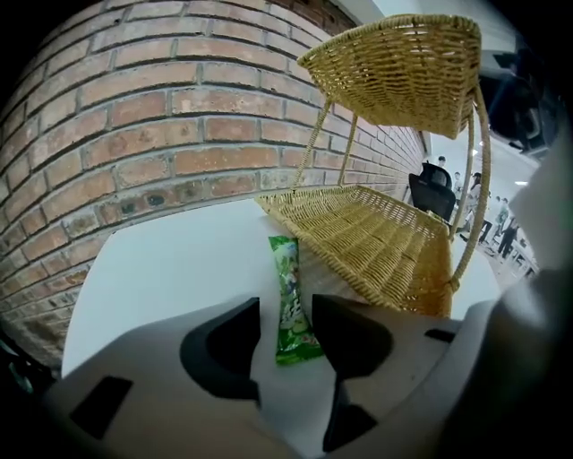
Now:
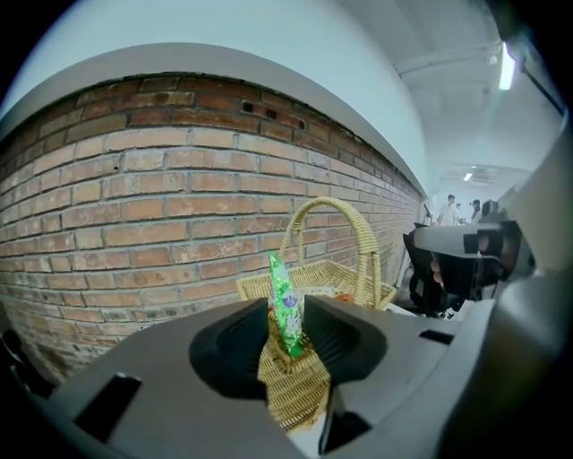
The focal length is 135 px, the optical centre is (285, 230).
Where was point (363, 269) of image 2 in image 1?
moved
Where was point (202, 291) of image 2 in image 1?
[205, 161]
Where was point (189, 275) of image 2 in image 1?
[188, 133]
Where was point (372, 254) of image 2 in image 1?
moved
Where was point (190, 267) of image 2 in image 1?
[191, 121]
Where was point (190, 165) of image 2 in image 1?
out of view
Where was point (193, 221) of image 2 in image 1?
[207, 63]
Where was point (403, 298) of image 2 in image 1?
hidden
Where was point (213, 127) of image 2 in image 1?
out of view
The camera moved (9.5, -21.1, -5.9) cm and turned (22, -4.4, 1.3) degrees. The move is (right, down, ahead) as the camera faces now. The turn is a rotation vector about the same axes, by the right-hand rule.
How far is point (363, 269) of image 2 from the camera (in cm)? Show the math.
Match in image 1: it moved, so can't triangulate
Depth by eye ≈ 10.4 cm
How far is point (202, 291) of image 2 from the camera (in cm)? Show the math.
Match in image 1: (205, 161)
Lens distortion: too large to triangulate
Depth by eye ≈ 33.4 cm
